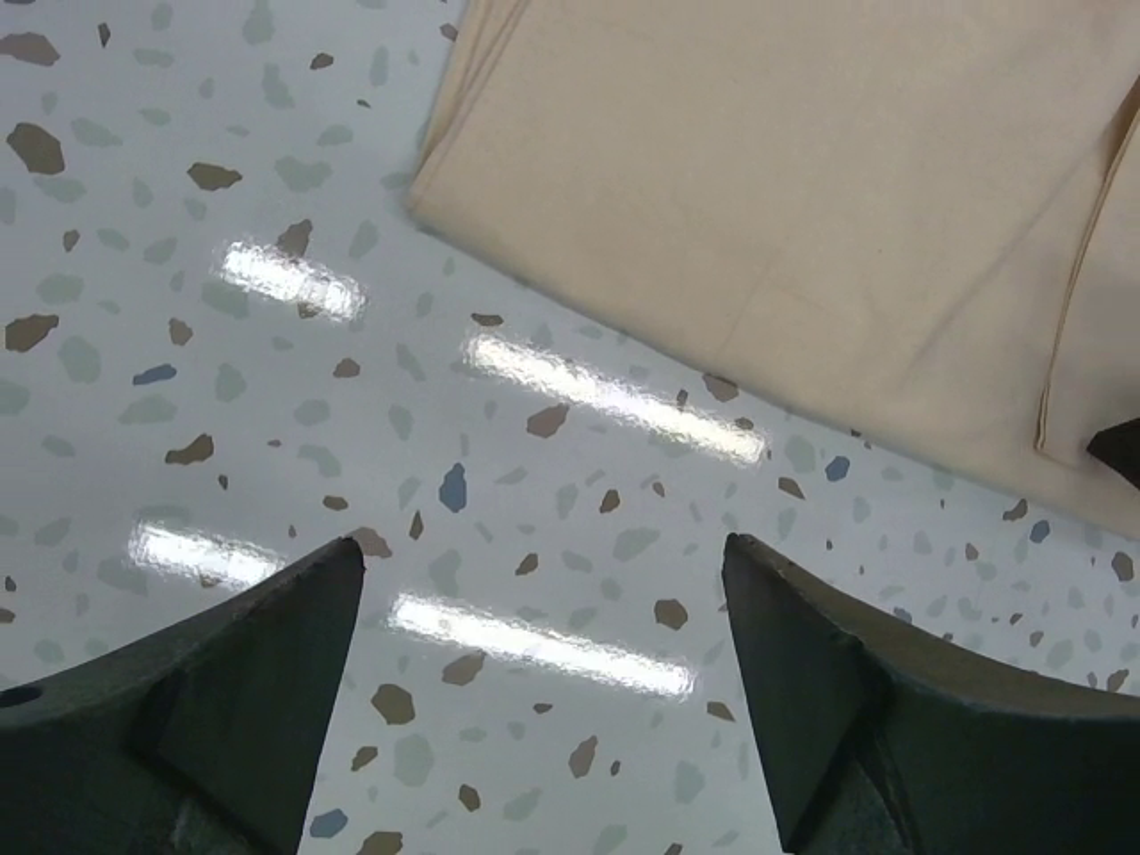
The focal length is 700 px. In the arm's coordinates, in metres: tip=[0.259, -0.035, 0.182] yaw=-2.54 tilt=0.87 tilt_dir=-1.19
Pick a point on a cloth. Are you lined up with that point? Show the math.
Cloth: at (832, 200)
Spot straight below the gripper: (461, 486)
Error right in the picture ≈ 0.172 m
Error up in the picture ≈ 0.136 m
Picture right, in the arm's axes = (cos(yaw), sin(yaw)) = (cos(-2.54), sin(-2.54)) = (-0.824, -0.566)
Picture up, in the arm's axes = (-sin(yaw), cos(yaw)) = (0.566, -0.824)
Move = error right × picture right + error up × picture up = 0.172 × (-0.824, -0.566) + 0.136 × (0.566, -0.824) = (-0.065, -0.209) m
Target = tip + move = (0.259, -0.035) + (-0.065, -0.209) = (0.194, -0.244) m
Length of the move = √((-0.065)² + (-0.209)²) = 0.219 m
Lined up (within 0.02 m)? 0.219 ≥ 0.02, so no
